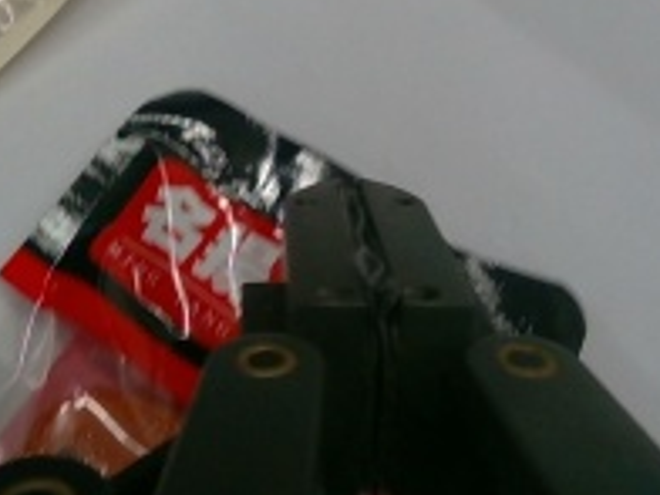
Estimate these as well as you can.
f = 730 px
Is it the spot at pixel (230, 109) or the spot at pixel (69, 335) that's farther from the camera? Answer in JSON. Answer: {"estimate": "spot at pixel (230, 109)"}
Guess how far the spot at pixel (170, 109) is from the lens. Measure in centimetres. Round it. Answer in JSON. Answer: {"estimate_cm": 19}
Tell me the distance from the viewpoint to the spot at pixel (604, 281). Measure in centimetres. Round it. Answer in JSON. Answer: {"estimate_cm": 19}
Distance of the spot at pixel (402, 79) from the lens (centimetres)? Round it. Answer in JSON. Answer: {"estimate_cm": 20}
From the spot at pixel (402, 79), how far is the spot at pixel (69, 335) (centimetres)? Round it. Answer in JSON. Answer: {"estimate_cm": 11}
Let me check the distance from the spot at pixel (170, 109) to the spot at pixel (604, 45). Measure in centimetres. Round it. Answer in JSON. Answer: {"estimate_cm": 13}
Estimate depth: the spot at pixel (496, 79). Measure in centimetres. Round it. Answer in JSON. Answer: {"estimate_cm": 21}
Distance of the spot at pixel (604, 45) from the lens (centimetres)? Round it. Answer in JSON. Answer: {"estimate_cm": 21}
